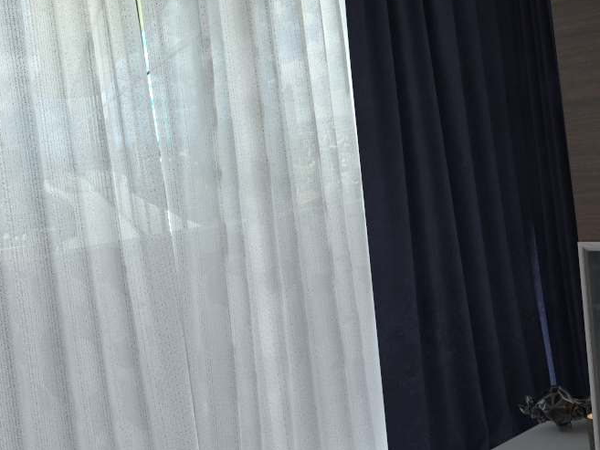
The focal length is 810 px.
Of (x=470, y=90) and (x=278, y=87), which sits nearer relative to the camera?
(x=278, y=87)

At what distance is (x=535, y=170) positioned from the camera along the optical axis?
4065 mm

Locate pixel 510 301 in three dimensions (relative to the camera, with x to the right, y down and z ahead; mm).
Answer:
(1027, 375, 3920)

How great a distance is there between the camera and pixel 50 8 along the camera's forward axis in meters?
2.56

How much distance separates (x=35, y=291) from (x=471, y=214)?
2.03m

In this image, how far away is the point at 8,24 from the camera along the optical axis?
2.46 m

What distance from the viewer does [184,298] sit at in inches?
113

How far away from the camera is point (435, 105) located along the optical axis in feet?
11.8

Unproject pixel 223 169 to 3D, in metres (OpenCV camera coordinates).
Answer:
(-0.28, -0.21, 3.00)

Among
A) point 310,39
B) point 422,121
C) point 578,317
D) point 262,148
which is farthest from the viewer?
point 578,317

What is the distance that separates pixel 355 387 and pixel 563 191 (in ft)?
4.76

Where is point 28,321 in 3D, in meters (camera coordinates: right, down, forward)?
(-0.84, 0.30, 2.57)

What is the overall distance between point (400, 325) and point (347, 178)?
0.68 m

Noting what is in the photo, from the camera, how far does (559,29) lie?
88.7 inches

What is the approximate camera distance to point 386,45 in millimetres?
3430

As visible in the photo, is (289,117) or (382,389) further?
(382,389)

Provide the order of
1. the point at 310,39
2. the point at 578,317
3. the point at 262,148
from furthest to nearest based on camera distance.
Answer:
the point at 578,317 > the point at 310,39 > the point at 262,148

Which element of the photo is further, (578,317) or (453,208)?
(578,317)

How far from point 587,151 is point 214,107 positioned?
131 cm

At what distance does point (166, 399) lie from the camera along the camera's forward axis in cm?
283

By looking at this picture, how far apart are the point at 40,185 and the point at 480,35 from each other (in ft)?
7.73

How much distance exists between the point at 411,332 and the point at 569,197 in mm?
1119

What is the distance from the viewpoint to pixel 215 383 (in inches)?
117
